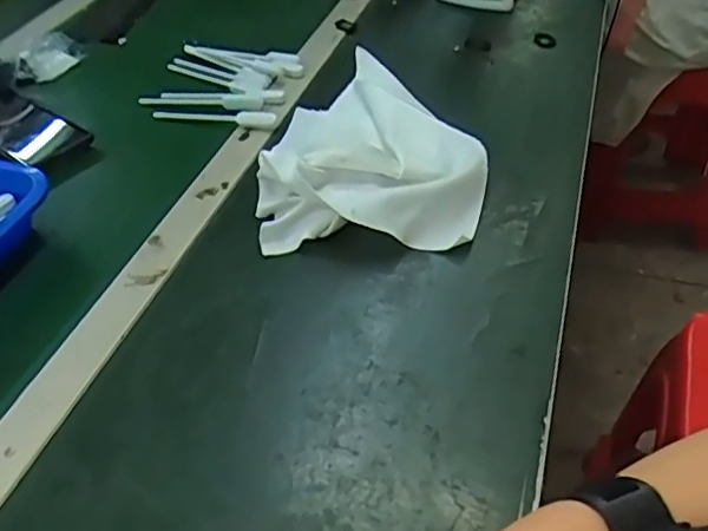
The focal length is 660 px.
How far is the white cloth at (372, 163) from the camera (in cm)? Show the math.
Endpoints: (258, 156), (487, 156)
True span ≈ 21.3 cm
Span in the image = 487 - 258 = 229 px
Distance = focal length × true span / span in the image = 660 × 21.3 / 229 = 61.4 cm
